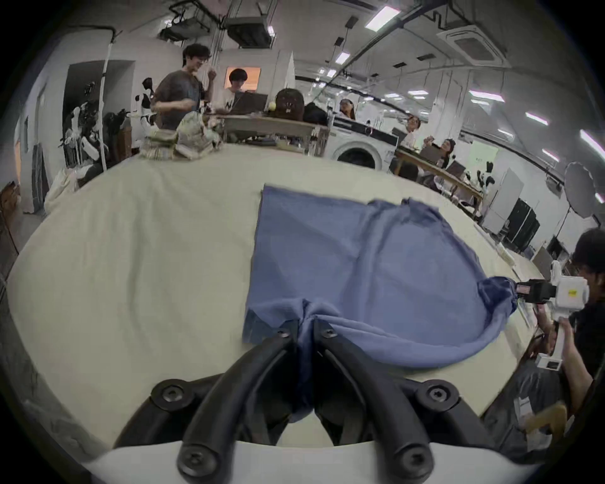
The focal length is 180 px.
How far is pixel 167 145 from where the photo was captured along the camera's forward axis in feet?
1.647

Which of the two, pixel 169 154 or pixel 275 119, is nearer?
pixel 169 154

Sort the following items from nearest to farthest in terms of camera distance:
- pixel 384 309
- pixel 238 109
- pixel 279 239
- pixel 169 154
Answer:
1. pixel 384 309
2. pixel 279 239
3. pixel 169 154
4. pixel 238 109

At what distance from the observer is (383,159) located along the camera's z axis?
4.231 feet

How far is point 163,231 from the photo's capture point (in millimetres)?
261

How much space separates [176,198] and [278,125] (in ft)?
3.540

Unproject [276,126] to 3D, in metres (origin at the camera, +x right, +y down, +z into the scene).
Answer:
(-0.194, -0.849, 1.119)

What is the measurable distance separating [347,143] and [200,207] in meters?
1.249

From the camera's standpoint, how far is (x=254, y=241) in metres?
0.291

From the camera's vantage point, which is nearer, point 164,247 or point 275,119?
point 164,247

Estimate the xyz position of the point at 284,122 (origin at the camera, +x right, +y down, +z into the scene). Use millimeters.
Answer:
(-136, -871, 1109)

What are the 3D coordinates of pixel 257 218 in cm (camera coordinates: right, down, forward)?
(-8.9, -4.9, 34.4)

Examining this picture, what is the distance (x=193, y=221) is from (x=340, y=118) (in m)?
1.308

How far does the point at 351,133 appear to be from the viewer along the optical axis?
1171 mm

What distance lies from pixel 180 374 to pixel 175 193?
41.4 centimetres

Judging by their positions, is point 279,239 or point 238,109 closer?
point 279,239

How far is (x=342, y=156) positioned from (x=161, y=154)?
122.5cm

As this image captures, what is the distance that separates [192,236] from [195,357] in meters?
0.201

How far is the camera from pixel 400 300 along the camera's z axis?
0.738 ft

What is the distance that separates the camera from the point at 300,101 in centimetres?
107.6

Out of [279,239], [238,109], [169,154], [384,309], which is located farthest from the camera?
[238,109]

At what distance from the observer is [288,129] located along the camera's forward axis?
115.0 cm

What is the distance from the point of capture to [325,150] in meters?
1.254
